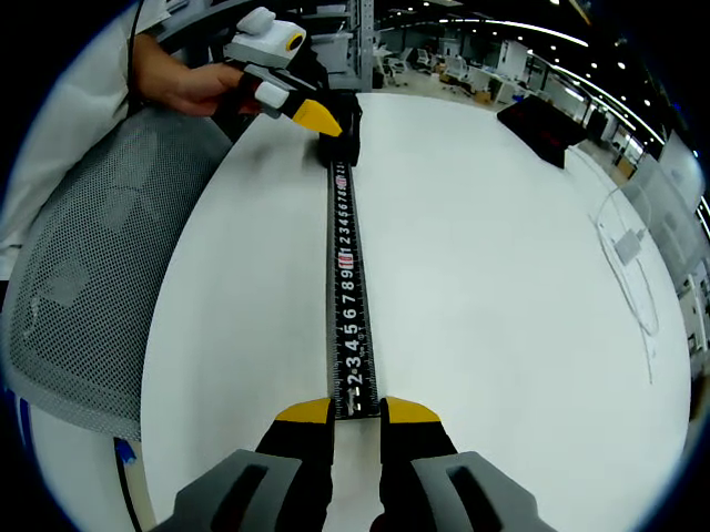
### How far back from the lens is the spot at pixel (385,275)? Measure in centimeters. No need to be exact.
About 17 cm

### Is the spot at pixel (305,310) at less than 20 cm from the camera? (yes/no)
Yes

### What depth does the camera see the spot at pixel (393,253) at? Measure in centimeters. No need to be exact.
About 18 cm

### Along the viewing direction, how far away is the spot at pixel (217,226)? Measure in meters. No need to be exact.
About 0.20 m

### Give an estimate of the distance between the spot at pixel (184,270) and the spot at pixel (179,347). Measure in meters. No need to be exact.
About 0.07 m

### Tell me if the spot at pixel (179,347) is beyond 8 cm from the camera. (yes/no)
Yes

